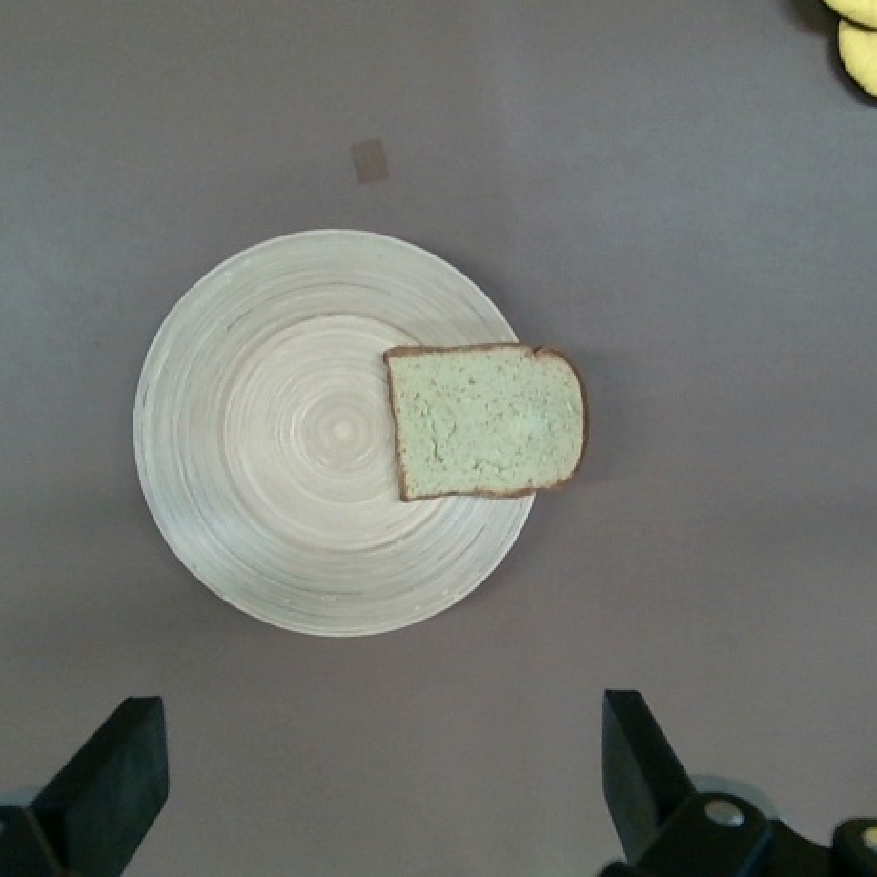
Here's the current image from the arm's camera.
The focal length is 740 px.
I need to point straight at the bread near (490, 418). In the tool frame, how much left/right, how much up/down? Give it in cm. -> Shift 4.9 cm to the right and 3.7 cm up.
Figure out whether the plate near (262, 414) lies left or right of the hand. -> Going by the photo, left.
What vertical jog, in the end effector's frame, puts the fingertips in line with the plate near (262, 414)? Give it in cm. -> Go 3.7 cm up.
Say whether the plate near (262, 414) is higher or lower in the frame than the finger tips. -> The plate near (262, 414) is higher in the frame.
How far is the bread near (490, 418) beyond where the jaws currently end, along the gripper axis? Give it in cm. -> Around 36.6 cm forward.
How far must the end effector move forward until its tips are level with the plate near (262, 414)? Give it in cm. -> 41.0 cm ahead.
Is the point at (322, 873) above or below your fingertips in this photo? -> In the photo, the point at (322, 873) is below the fingertips.
